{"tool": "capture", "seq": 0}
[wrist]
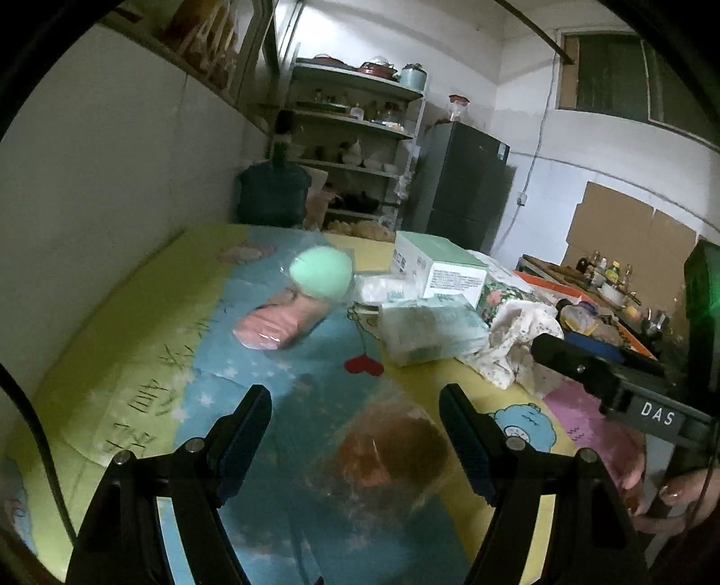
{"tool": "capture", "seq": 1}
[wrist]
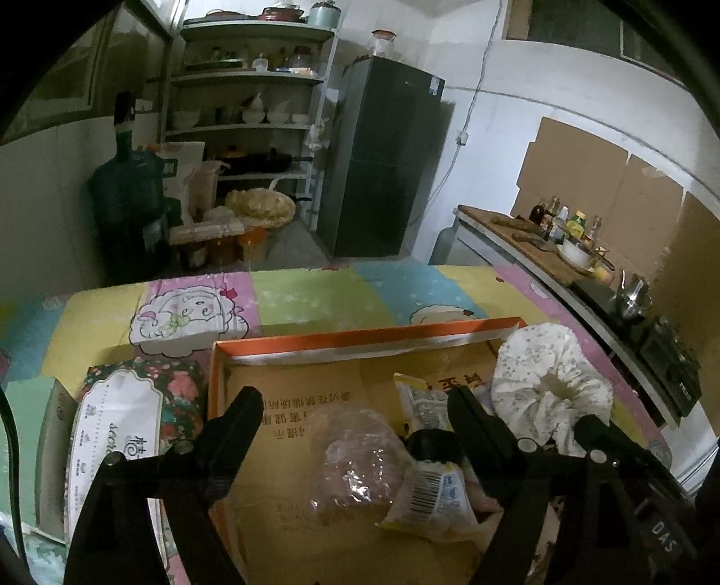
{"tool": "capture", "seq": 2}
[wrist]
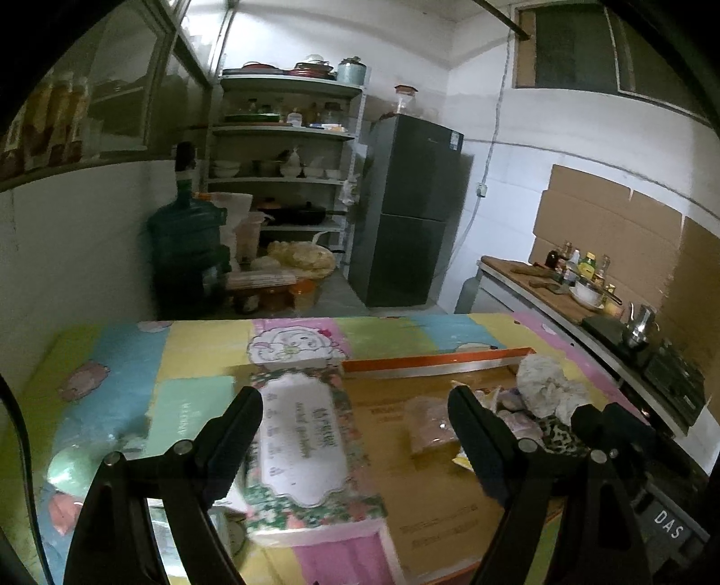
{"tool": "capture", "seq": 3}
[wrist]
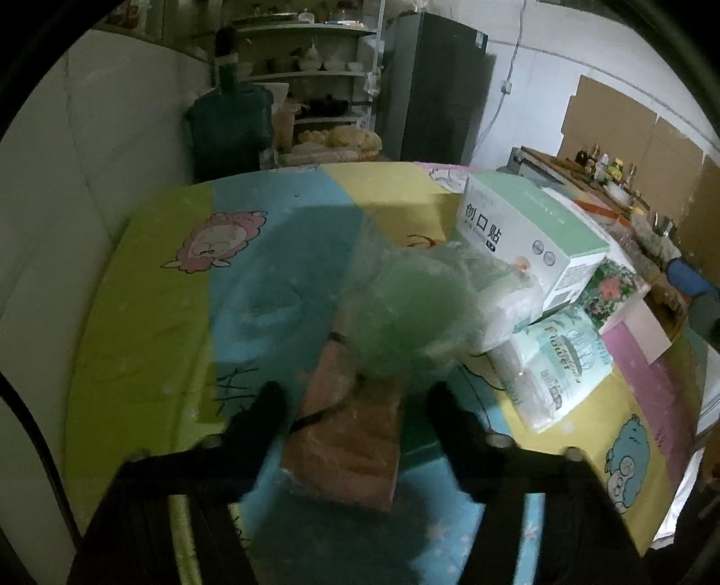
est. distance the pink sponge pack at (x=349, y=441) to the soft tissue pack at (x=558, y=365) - 105 mm
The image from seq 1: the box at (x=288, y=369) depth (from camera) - 201 mm
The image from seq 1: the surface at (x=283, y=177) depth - 1605 mm
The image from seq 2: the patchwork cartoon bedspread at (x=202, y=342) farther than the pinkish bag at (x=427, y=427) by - 110 mm
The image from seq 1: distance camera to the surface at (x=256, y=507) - 121 mm
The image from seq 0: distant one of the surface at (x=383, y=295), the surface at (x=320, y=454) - the surface at (x=383, y=295)
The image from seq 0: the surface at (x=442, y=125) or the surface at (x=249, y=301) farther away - the surface at (x=442, y=125)
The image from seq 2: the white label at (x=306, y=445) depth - 166 mm
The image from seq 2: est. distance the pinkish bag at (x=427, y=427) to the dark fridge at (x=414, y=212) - 1894 mm
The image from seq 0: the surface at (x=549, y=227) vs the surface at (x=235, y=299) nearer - the surface at (x=235, y=299)
